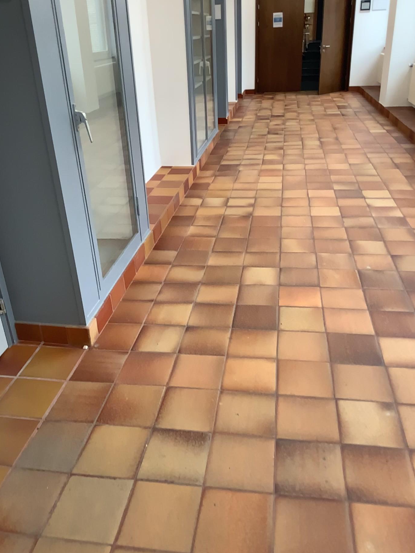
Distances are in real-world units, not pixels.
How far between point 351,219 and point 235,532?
2963mm

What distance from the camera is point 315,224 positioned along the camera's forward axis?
3933mm

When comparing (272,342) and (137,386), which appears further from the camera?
(272,342)

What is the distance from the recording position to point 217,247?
360 cm

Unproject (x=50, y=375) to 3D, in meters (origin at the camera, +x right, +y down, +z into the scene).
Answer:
(-0.74, 0.47, 2.31)

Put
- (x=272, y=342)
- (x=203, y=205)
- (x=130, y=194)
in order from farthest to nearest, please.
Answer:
1. (x=203, y=205)
2. (x=130, y=194)
3. (x=272, y=342)

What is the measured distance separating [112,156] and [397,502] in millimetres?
2524

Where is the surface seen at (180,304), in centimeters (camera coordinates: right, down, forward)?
(-16, 16, 288)

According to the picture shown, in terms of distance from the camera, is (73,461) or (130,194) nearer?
(73,461)

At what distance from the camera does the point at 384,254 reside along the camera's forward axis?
3.40 metres

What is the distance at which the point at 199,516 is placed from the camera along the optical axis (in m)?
1.63

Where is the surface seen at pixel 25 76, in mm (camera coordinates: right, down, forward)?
(-742, -819, 1957)

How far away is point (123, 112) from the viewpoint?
10.4 feet

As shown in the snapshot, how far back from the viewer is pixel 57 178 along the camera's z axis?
7.10 feet

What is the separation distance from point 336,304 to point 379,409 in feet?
2.88

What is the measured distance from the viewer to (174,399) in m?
2.13

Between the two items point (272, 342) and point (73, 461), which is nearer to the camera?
point (73, 461)

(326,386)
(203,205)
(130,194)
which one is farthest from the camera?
(203,205)

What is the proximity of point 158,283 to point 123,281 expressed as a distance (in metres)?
0.22

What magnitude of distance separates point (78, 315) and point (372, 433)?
4.85 feet

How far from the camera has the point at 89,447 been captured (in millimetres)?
1904

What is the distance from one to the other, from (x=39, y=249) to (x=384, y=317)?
1.85 m

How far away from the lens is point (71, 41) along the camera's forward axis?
289cm
